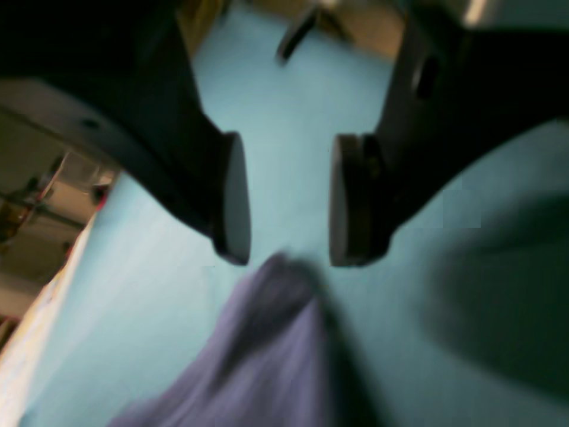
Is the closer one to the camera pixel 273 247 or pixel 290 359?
pixel 290 359

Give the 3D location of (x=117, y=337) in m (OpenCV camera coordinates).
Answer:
(-0.163, 0.121, 0.312)

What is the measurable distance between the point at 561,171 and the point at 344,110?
0.411 feet

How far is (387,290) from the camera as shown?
11.9cm

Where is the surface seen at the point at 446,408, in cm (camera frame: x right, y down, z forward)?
(4.5, 5.4, 8.8)

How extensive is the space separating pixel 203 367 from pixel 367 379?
0.098 m

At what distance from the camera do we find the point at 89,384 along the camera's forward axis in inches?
12.13

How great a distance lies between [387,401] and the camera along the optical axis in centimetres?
10.0

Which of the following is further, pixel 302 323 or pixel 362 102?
pixel 362 102

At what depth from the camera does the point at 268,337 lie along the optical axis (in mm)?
142

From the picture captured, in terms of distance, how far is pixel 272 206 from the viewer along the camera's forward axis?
211 mm

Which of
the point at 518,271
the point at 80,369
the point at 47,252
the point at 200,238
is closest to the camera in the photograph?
the point at 518,271

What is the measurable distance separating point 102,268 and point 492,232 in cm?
55.5

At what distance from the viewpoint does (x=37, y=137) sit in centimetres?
424.9

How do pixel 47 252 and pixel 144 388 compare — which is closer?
pixel 144 388

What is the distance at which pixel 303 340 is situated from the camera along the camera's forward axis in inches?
5.15

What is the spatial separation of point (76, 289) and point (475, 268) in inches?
26.61

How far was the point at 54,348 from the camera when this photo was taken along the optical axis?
503 millimetres

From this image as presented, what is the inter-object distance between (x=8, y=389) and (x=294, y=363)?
2.864ft

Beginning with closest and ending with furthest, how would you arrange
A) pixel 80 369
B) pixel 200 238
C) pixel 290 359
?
pixel 290 359 < pixel 200 238 < pixel 80 369

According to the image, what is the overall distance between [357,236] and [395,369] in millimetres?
55

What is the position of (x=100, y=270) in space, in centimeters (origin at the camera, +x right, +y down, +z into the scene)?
(-29.8, 9.2, 51.8)

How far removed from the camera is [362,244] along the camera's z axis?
0.078 metres
